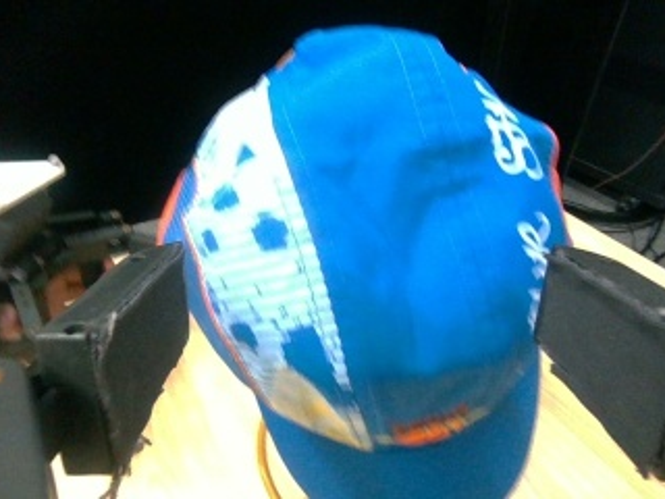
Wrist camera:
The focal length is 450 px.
**Question:** How far back from the lens is the point at (626, 90)?
**Answer:** 123 cm

**Question:** which of the point at (655, 44) and the point at (69, 358) does the camera see from farther away
**Answer:** the point at (655, 44)

**Question:** Compute the norm of the vector from the point at (616, 364) to the point at (574, 123).
**Answer:** 141 cm

**Question:** how far away is the point at (574, 123) from the camera in this shot
**Answer:** 128 cm

**Question:** Can you tell how far the point at (616, 364) is from the camera?
**Answer:** 8 cm

**Question:** Determine whether the point at (591, 21) is positioned at a distance of less than 200 cm from the camera.
**Answer:** yes

